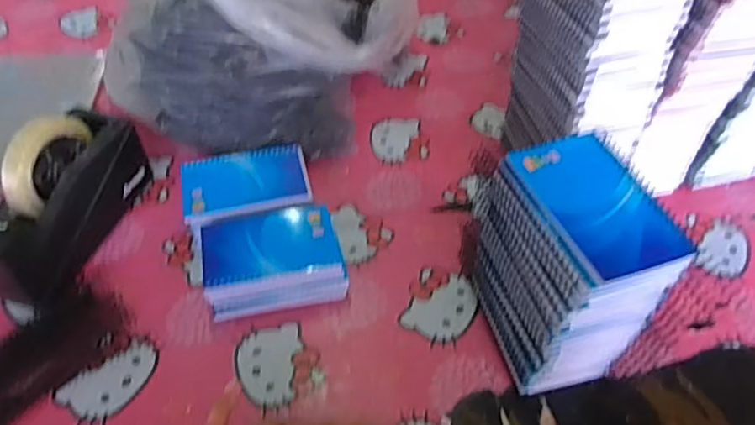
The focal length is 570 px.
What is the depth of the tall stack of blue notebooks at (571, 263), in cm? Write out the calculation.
Edges: (582, 134), (581, 382)
Physical span ≈ 21.3 cm
Apparent span = √((582 - 581)² + (382 - 134)²) = 248 px
Depth = focal length × physical span / apparent span = 570 × 21.3 / 248 = 49.0 cm
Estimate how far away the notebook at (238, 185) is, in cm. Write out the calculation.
Edges: (181, 196), (306, 170)
Physical span ≈ 13.9 cm
Apparent span = √((306 - 181)² + (196 - 170)²) = 128 px
Depth = focal length × physical span / apparent span = 570 × 13.9 / 128 = 61.9 cm
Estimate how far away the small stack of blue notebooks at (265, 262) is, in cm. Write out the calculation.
Edges: (202, 279), (343, 254)
Physical span ≈ 14.4 cm
Apparent span = √((343 - 202)² + (279 - 254)²) = 143 px
Depth = focal length × physical span / apparent span = 570 × 14.4 / 143 = 57.4 cm
